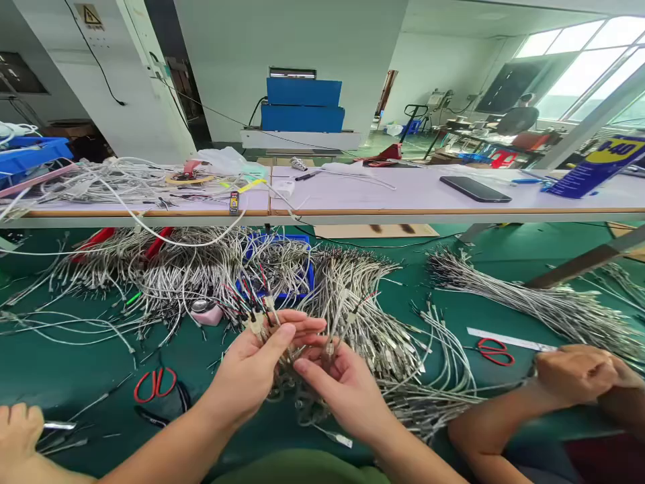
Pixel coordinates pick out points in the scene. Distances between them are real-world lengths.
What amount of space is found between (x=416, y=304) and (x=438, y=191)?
0.513 metres

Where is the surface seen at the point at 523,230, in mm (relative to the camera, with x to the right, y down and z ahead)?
(1229, -100, 1429)

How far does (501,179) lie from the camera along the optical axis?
0.630 meters

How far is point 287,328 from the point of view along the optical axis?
0.763 feet

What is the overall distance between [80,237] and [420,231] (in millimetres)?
1744

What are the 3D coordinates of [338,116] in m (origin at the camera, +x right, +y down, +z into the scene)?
(0.154, -1.716, 2.131)

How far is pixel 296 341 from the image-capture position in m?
0.269

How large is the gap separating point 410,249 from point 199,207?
35.72 inches

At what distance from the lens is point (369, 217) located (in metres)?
0.425

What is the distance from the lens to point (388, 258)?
92.5 cm

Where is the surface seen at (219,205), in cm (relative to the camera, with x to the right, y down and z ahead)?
(-18.6, -8.7, 35.7)

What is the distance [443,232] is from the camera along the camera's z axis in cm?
116.1

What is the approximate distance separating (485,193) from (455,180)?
0.091 meters

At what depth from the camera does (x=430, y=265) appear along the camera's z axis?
3.010ft

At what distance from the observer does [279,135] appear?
2180 millimetres

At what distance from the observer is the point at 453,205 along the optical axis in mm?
465

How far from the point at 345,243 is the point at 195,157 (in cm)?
69.9
